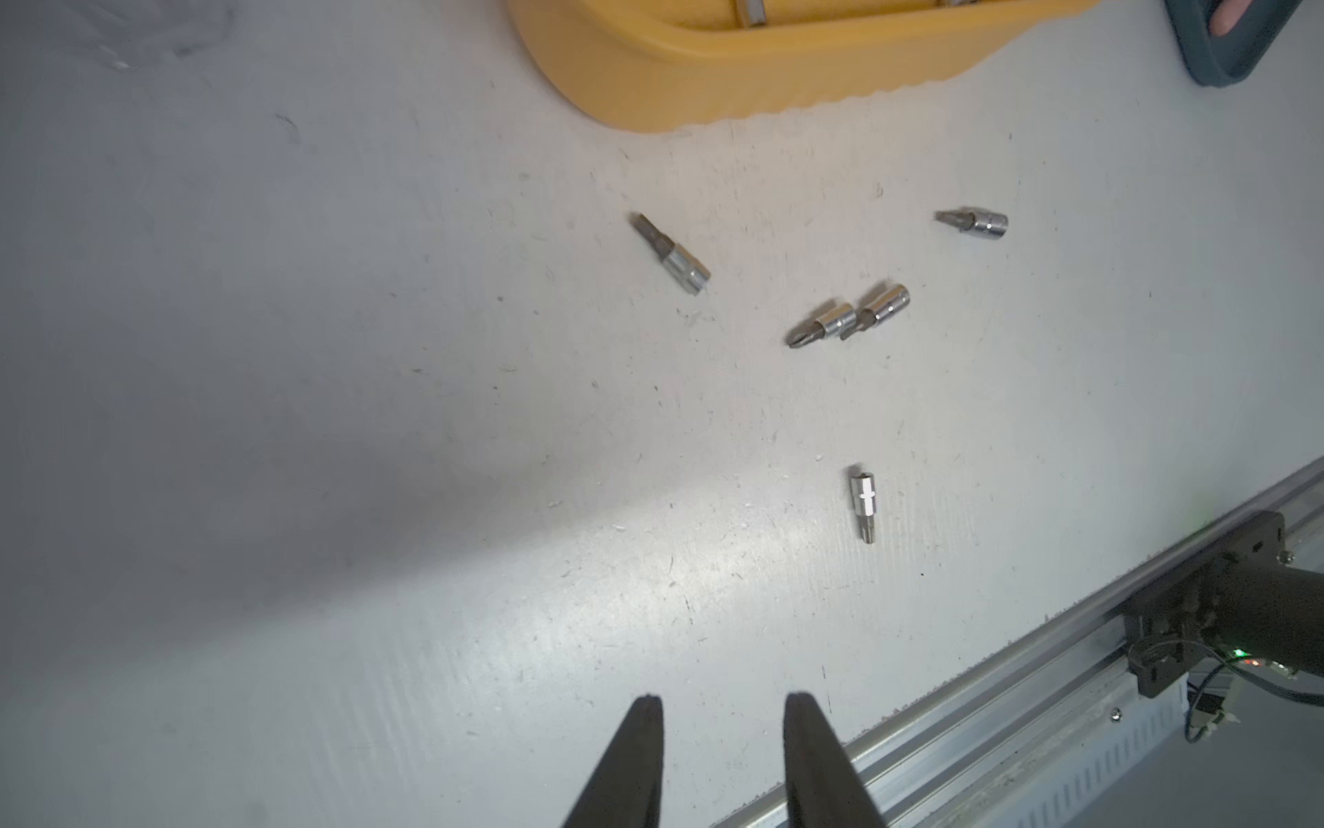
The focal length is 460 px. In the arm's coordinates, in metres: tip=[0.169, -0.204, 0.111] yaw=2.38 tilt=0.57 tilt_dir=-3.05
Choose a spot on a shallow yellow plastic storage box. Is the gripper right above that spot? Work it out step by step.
Shallow yellow plastic storage box: pixel (659, 64)
Going straight down, the gripper lands at: (586, 550)
Error right in the image ≈ 0.012 m
Error up in the image ≈ 0.147 m
Image right, in the arm's axes = (cos(yaw), sin(yaw)) = (cos(2.38), sin(2.38)) = (-0.724, 0.690)
Image up, in the arm's axes = (-sin(yaw), cos(yaw)) = (-0.690, -0.724)
Move = error right × image right + error up × image up = 0.012 × (-0.724, 0.690) + 0.147 × (-0.690, -0.724) = (-0.110, -0.098) m
Target = tip + move = (0.169, -0.204) + (-0.110, -0.098) = (0.059, -0.302) m
Length of the move = √((-0.110)² + (-0.098)²) = 0.147 m
Lined up (within 0.02 m)? 0.147 ≥ 0.02, so no
